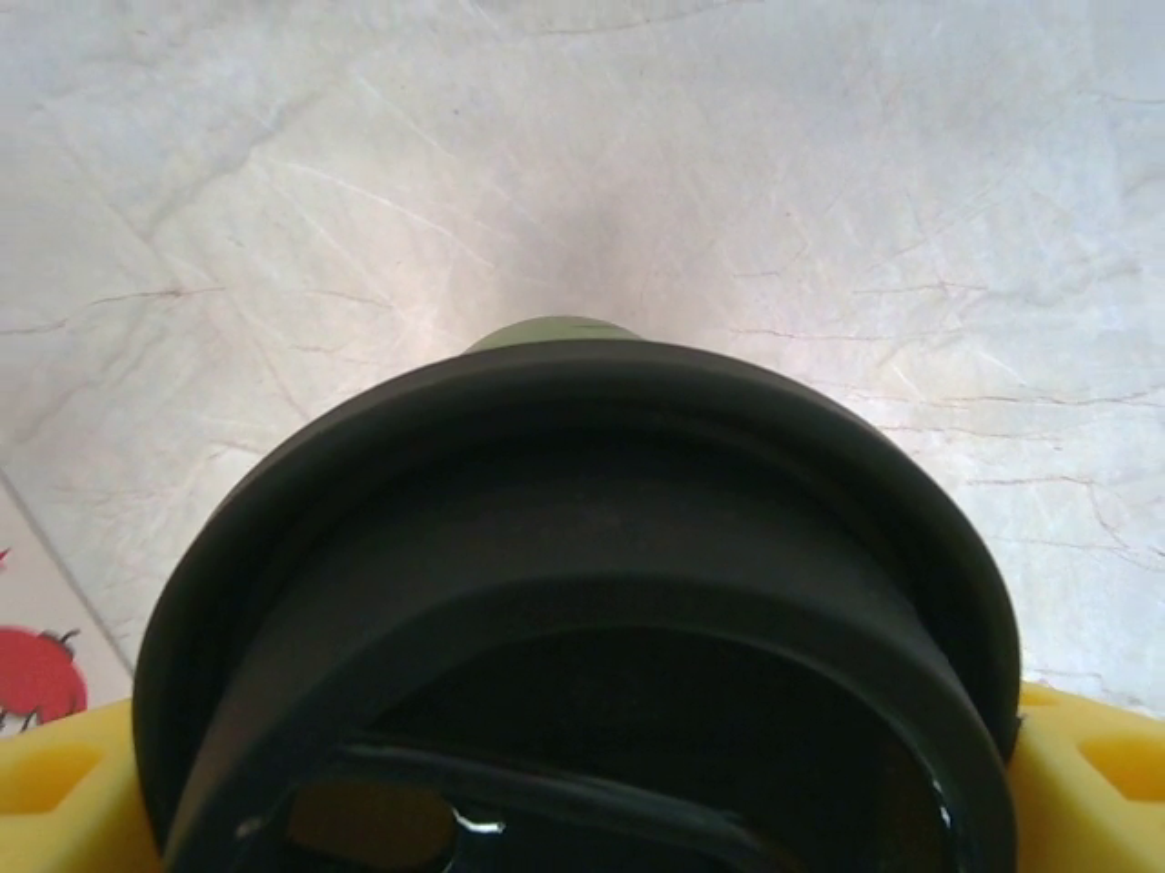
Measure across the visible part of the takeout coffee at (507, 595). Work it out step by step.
True size ~ 7.6 cm
Endpoints: (161, 595), (1007, 595)
Size in the image = 1007 - 161 = 846 px
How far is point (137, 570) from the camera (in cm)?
22.6
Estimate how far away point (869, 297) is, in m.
0.207
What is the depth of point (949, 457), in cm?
21.9
